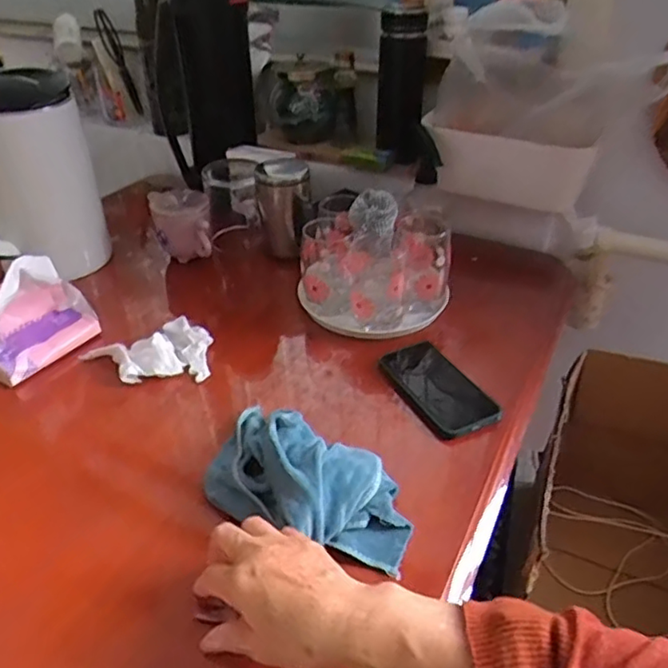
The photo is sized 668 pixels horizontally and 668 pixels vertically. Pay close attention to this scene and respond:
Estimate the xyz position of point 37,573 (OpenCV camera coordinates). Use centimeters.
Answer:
(-23.3, 18.8, 48.6)

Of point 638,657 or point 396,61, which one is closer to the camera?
point 638,657

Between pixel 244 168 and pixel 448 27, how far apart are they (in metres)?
0.35

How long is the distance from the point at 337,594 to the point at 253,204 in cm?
56.2

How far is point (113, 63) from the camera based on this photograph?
3.724ft

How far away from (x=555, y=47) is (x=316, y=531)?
72.1 centimetres

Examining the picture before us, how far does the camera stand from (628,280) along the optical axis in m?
0.93

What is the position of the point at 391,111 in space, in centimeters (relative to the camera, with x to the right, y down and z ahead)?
(8.6, -33.4, 92.9)

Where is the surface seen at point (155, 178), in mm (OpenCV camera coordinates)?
(-332, -289, 1149)

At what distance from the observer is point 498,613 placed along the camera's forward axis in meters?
0.35

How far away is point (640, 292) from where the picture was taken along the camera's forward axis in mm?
929

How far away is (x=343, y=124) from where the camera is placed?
105.0 cm

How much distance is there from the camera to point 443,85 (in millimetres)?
882

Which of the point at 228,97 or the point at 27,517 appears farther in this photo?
the point at 228,97

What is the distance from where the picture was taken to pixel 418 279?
0.74 meters

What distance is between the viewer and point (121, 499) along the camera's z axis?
0.55 meters

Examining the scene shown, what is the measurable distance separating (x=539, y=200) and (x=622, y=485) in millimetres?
403

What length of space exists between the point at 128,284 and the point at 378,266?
1.333ft

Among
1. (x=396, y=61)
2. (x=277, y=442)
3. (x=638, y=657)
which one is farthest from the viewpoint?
(x=396, y=61)

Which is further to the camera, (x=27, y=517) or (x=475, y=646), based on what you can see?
(x=27, y=517)

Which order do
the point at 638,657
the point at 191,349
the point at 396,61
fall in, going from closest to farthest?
the point at 638,657
the point at 191,349
the point at 396,61

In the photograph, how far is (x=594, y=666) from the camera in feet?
1.06

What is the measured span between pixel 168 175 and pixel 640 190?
79.4 centimetres
